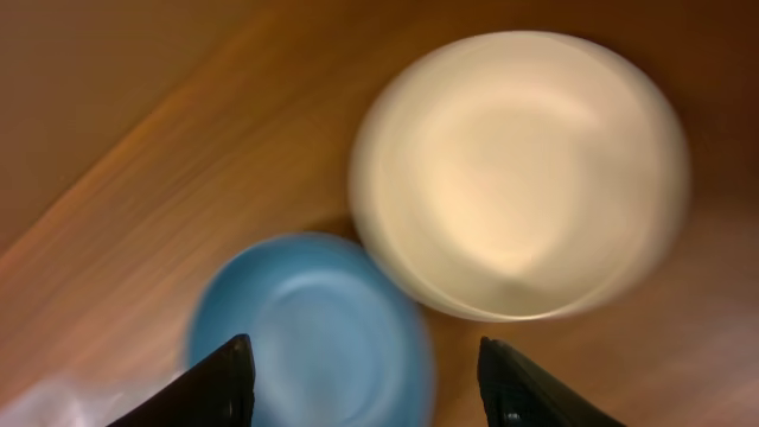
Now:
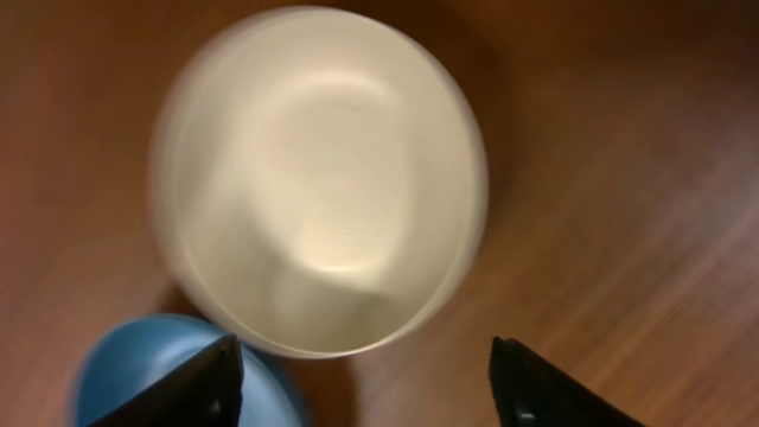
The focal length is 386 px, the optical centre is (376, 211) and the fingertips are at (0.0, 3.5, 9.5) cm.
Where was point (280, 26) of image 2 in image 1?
[494, 46]
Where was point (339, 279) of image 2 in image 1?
[483, 260]
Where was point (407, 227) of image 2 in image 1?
[563, 235]
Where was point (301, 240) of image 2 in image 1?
[455, 218]
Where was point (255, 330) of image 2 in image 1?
[414, 269]
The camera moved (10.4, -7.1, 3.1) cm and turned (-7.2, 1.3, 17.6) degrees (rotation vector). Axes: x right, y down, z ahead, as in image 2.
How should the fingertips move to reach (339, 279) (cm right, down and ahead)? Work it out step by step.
Match in image 1: (483, 260)
Lens distortion: small
With the camera's turn undone = (483, 260) rotated by (7.2, -1.3, -17.6) degrees = (476, 179)
Disparity in x = 476 - 339 = 137 px
Pixels from centre = 476 - 376 = 100 px
Depth = (focal length * move right - pixels from centre * move ahead) / disparity = (386 * 10.4 - 100 * 3.1) / 137 = (4014.4 - 310) / 137 = 3704.4 / 137 = 27.0 cm
Right of the camera = (x - centre x) * depth / focal length = (339 - 376) * 27.0 / 386 = -2.6 cm
Down from the camera = (y - centre y) * depth / focal length = (279 - 211) * 27.0 / 386 = 4.8 cm
From the fingertips = (right, down, depth) - fingertips = (-2.6, 4.8, 27.0) - (0.0, 3.5, 9.5) = (-2.6, 1.3, 17.5) cm
Between the fingers? no
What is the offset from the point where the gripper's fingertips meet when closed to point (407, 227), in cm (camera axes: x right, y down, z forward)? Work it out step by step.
Match in image 1: (563, 235)
Lens distortion: small
With the camera's turn undone = (563, 235) rotated by (7.2, -1.3, -17.6) degrees = (545, 131)
Disparity in x = 545 - 407 = 138 px
Pixels from centre = 545 - 376 = 169 px
Depth = (focal length * move right - pixels from centre * move ahead) / disparity = (386 * 10.4 - 169 * 3.1) / 138 = (4014.4 - 523.9) / 138 = 3490.5 / 138 = 25.3 cm
Right of the camera = (x - centre x) * depth / focal length = (407 - 376) * 25.3 / 386 = 2.0 cm
Down from the camera = (y - centre y) * depth / focal length = (227 - 211) * 25.3 / 386 = 1.0 cm
From the fingertips = (right, down, depth) - fingertips = (2.0, 1.0, 25.3) - (0.0, 3.5, 9.5) = (2.0, -2.5, 15.8) cm
Between the fingers? no
